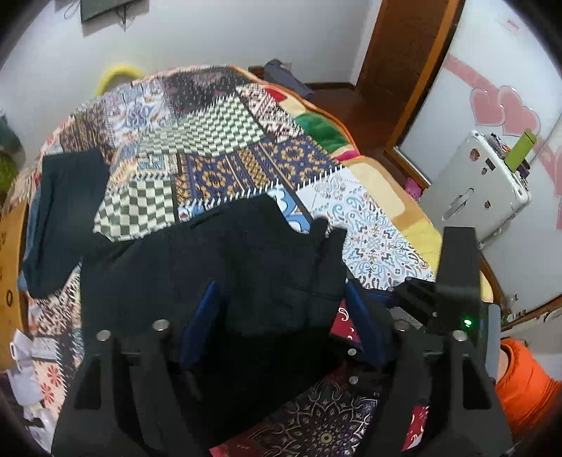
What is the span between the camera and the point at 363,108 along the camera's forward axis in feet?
5.662

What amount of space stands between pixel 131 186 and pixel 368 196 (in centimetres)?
36.8

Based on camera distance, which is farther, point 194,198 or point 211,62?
point 211,62

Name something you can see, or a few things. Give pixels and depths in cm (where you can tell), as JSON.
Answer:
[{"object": "patchwork bed cover", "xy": [217, 148], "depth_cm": 41.7}, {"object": "white suitcase", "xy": [481, 182]}, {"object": "orange sleeve", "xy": [523, 383]}]

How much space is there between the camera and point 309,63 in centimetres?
151.1

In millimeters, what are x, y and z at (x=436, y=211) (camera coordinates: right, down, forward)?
(742, -72, 850)

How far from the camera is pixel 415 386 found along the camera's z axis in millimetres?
41

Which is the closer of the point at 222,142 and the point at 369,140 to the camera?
the point at 222,142

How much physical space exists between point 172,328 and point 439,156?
142.4 cm

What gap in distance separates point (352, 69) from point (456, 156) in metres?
1.760

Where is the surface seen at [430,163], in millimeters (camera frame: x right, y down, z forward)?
(920, -395, 1074)

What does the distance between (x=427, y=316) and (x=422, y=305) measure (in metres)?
0.016

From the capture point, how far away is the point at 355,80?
72.63 inches

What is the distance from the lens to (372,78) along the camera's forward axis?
163.3 centimetres

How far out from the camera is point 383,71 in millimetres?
1458

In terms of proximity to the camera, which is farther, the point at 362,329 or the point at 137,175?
the point at 137,175

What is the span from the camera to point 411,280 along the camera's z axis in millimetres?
204

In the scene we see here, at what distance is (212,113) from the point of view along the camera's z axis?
1.560ft
